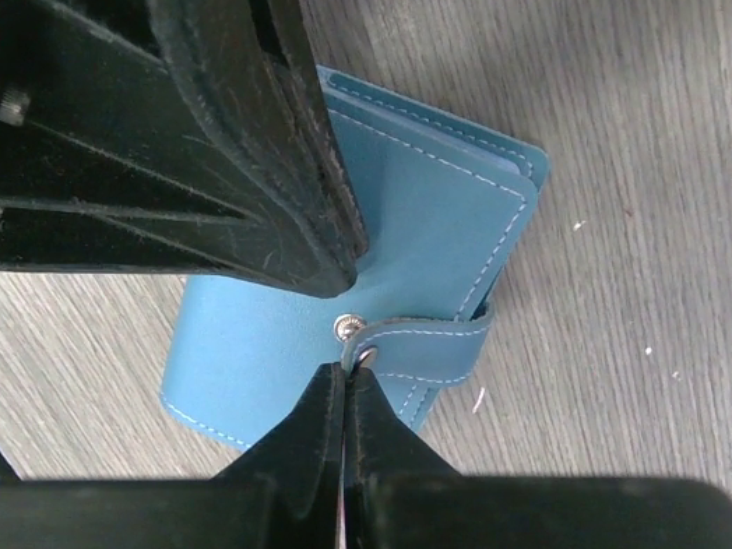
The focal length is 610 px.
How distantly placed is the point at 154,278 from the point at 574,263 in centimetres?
12.1

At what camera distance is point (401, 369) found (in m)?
0.154

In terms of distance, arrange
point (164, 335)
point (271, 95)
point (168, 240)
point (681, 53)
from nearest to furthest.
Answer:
point (271, 95), point (168, 240), point (681, 53), point (164, 335)

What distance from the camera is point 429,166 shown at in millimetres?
136

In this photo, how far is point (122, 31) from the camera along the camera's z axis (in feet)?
0.200

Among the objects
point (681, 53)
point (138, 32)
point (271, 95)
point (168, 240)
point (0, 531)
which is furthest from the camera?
point (681, 53)

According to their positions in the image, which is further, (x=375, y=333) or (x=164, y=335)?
(x=164, y=335)

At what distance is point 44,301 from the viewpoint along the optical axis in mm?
188

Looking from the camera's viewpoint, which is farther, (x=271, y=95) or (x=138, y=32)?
(x=271, y=95)

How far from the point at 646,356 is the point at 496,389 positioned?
4.4 cm

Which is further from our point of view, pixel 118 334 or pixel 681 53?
pixel 118 334

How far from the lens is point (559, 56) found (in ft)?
0.472

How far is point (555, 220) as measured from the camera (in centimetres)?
16.0

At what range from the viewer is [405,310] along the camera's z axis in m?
0.150

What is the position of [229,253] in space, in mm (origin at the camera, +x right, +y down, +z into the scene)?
(-28, -4, 123)

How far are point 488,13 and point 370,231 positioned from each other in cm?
5.6

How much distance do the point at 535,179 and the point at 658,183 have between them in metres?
0.032

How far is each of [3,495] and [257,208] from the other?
7.9 cm

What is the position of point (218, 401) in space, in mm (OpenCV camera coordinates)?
(-42, 36, 170)

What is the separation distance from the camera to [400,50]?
147 mm

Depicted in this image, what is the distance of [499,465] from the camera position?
19.6 cm

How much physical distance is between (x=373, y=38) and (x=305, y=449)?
0.101 meters

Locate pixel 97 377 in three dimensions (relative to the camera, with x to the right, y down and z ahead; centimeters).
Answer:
(-9.0, 3.5, 19.9)
